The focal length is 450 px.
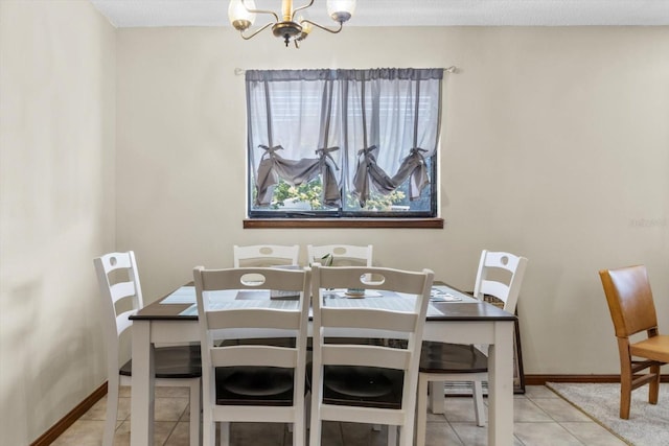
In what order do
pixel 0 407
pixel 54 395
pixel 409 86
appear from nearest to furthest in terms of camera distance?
1. pixel 0 407
2. pixel 54 395
3. pixel 409 86

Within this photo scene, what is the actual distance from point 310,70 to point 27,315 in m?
2.19

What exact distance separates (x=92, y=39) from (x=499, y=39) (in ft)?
8.72

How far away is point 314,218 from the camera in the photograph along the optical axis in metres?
3.16

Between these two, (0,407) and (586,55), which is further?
(586,55)

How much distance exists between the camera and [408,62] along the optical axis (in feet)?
10.2

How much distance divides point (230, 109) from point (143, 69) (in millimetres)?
655

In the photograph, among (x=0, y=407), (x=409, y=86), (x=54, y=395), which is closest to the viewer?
(x=0, y=407)

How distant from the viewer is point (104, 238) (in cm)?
295

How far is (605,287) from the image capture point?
256 cm

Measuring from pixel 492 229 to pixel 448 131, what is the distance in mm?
744

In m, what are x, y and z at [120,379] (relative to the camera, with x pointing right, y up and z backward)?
(-0.94, -0.69, -1.98)

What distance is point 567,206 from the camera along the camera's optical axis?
312 cm

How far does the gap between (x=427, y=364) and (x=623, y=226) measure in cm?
202

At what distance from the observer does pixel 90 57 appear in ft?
9.04

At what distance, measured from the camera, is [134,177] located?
122 inches

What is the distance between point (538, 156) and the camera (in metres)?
3.12

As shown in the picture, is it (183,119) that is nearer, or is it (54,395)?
(54,395)

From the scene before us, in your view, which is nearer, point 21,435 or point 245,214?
point 21,435

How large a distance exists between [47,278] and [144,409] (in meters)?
1.03

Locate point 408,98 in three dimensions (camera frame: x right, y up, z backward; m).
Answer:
(0.51, 0.86, -3.10)

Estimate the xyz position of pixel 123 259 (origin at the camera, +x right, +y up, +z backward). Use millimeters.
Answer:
(-1074, -187, -2301)

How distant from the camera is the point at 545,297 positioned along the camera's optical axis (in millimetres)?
3113
